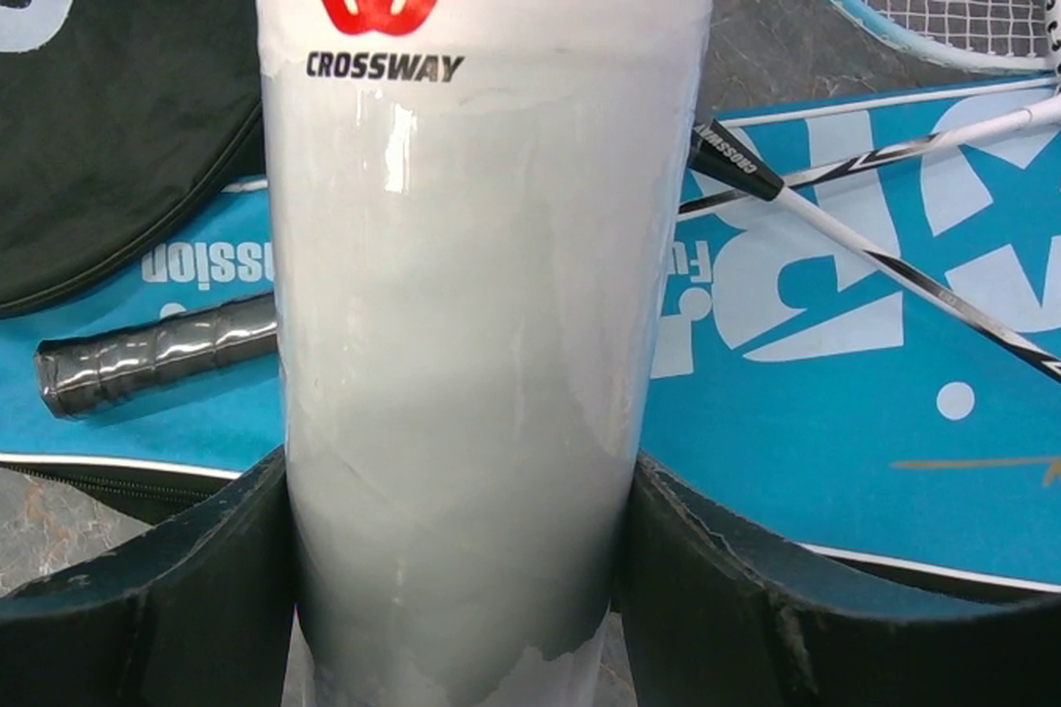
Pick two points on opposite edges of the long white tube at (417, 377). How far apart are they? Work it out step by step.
True size ≈ 5.5 cm
Opposite edges: (284, 377), (647, 377)
Apparent size = 647 − 284 = 363 px
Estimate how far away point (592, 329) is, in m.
0.092
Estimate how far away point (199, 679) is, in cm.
8.3
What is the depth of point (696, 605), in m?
0.089
